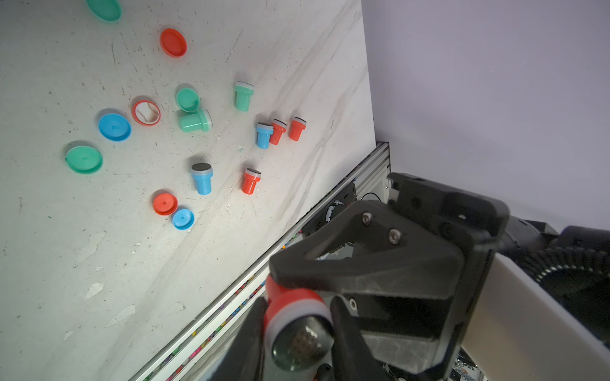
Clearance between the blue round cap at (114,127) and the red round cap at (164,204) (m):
0.068 meters
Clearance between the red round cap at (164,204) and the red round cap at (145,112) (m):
0.077 meters
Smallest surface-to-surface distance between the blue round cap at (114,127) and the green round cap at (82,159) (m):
0.015 meters
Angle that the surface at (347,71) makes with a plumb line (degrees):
90°
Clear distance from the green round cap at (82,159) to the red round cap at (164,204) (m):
0.060 meters
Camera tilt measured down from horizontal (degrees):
43°
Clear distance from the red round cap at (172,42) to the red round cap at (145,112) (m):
0.057 meters
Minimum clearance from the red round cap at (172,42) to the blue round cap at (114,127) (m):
0.085 meters
